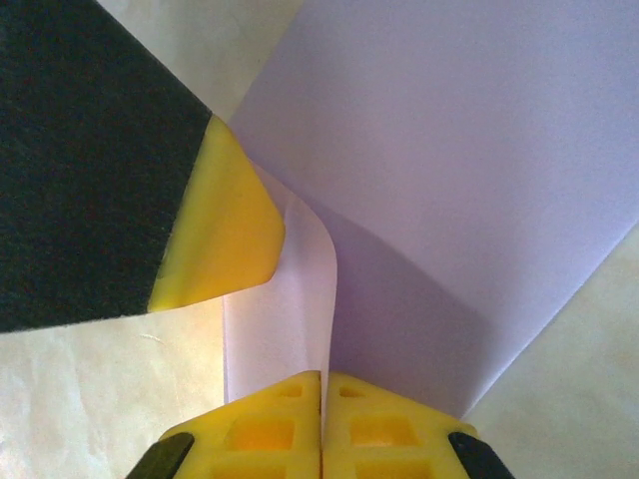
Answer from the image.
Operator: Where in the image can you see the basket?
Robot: Basket not visible.
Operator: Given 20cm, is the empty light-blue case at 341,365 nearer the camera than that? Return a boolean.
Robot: Empty light-blue case not visible.
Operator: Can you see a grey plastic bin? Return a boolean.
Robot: False
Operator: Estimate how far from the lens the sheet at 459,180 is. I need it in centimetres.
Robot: 8.7cm.
